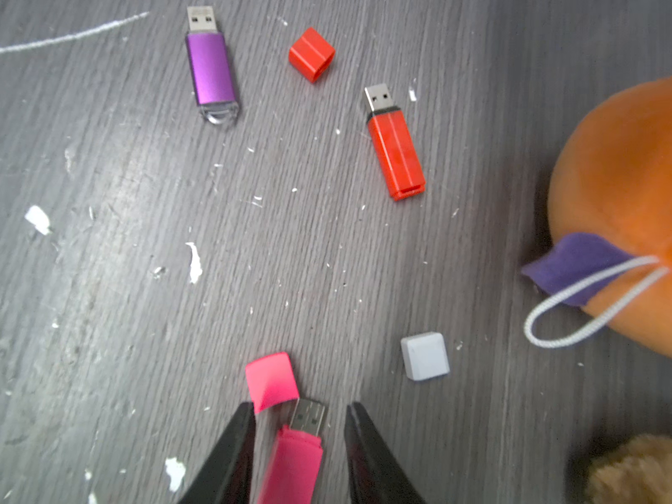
<question>Give me the depth of the spot at pixel 448,77. Use centimetres. No need to be exact. Spell it out.</question>
<answer>Sixteen centimetres</answer>
<question>Is the spot at pixel 583,298 less than 20 centimetres from the camera?</question>
<answer>Yes</answer>
<question>Please tell me the depth of the spot at pixel 333,229 as seen from the camera. Use centimetres. No need to be exact. Spell it out.</question>
<answer>Thirteen centimetres</answer>
<question>Find the distance between the spot at pixel 452,466 and the camera. Use centimetres. No need to be exact. Spell it out.</question>
<answer>Thirteen centimetres</answer>
<question>What depth does the camera see the spot at pixel 258,89 at, in centimetres? No need to be exact. Spell it out.</question>
<answer>Thirteen centimetres</answer>
<question>depth from camera for the spot at pixel 295,407
Use centimetres. No need to be exact. Spell it out.</question>
<answer>Eleven centimetres</answer>
<question>From this vantage point, how far off is the spot at pixel 558,121, in centimetres? No need to be exact. Spell it out.</question>
<answer>Eighteen centimetres</answer>
<question>How far are the spot at pixel 448,77 and the spot at pixel 583,298 from each other, in centimetres? No need to be exact. Spell it out.</question>
<answer>Twelve centimetres</answer>
